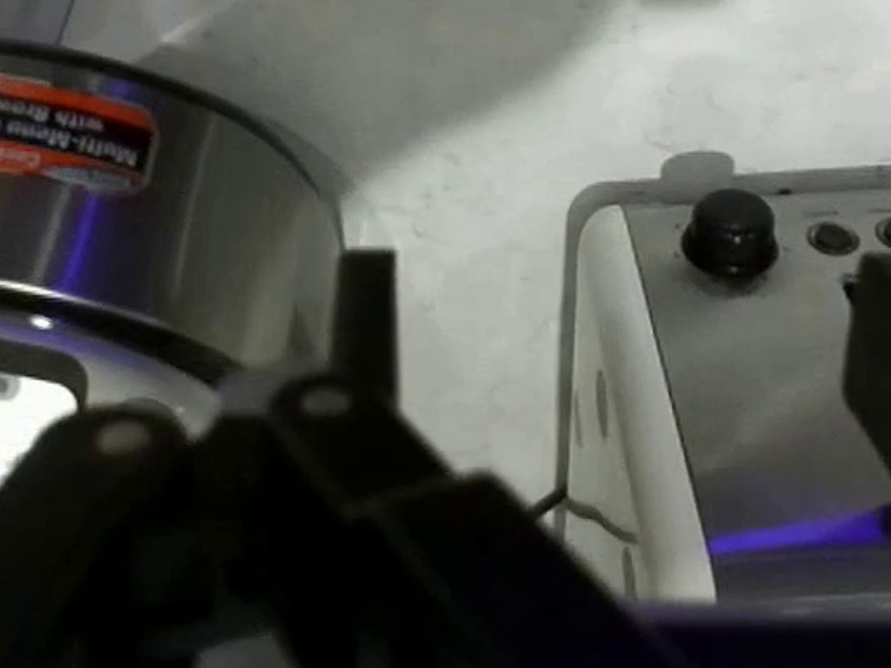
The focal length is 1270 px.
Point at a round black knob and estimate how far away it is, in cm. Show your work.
Location: (732, 252)
Opposite edges: (683, 235), (773, 235)
Size in the image = 773 - 683 = 90 px
Physical size ≈ 2.8 cm
Depth = focal length · physical size / size in the image = 1270 · 2.8 / 90 = 39.5 cm
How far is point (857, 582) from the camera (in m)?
0.327
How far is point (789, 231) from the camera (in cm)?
42.2
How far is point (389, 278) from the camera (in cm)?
15.5
